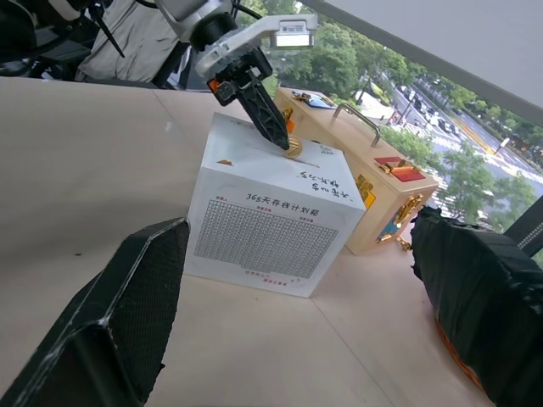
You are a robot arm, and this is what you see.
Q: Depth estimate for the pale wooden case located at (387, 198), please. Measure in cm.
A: 42.6 cm.
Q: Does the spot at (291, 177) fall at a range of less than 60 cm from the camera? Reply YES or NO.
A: YES.
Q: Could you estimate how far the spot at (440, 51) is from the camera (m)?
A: 0.534 m.
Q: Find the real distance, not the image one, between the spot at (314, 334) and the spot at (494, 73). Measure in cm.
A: 46.5 cm.
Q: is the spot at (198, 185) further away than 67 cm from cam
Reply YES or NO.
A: NO.
